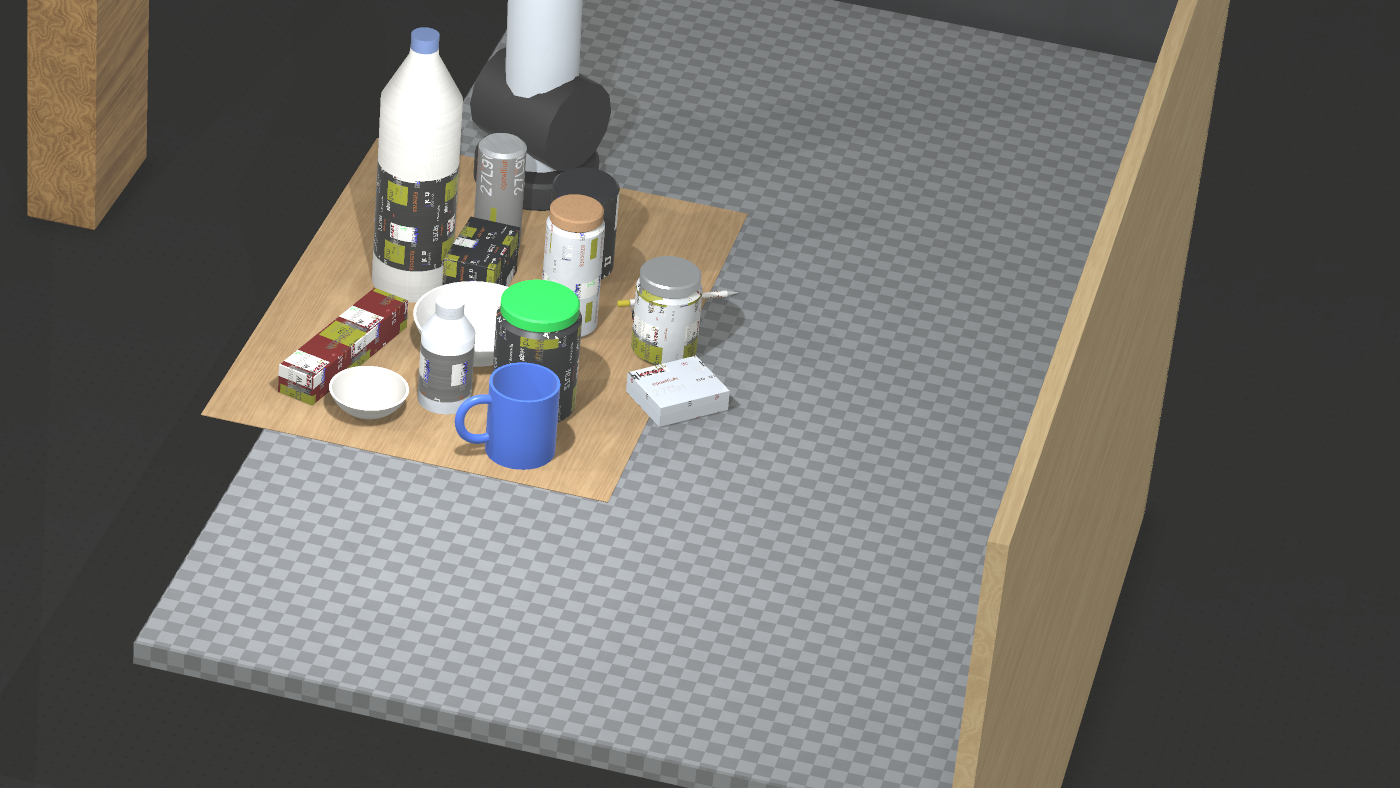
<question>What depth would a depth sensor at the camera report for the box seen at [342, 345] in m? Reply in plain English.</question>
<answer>The distance from the camera to the box seen at [342, 345] comes out to 4.86m.</answer>
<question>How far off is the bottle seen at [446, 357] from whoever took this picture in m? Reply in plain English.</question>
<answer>In camera coordinates, the bottle seen at [446, 357] has a depth of 4.80m.</answer>
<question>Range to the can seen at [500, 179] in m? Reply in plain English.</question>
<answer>The camera depth at the can seen at [500, 179] is 5.04m.</answer>
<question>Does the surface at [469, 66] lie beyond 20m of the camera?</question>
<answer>no</answer>
